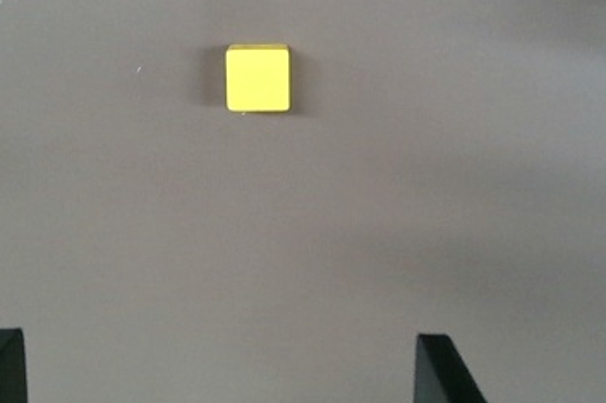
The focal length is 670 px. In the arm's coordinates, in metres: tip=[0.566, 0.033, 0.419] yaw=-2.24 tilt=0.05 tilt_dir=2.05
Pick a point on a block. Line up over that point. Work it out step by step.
Block: pixel (260, 76)
Spot straight below the gripper: (262, 107)
Gap right in the picture ≈ -0.001 m
Gap up in the picture ≈ 0.024 m
Picture right, in the arm's axes = (cos(yaw), sin(yaw)) = (cos(-2.24), sin(-2.24)) = (-0.620, -0.784)
Picture up, in the arm's axes = (-sin(yaw), cos(yaw)) = (0.784, -0.620)
Move = gap right * picture right + gap up * picture up = -0.001 * (-0.620, -0.784) + 0.024 * (0.784, -0.620) = (0.019, -0.014) m
New position = tip + move = (0.566, 0.033) + (0.019, -0.014) = (0.585, 0.019) m
Distance to move = sqrt(0.019^2 + (-0.014)^2) = 0.024 m
Already lined up (within 0.02 m)? 0.024 >= 0.02, so no
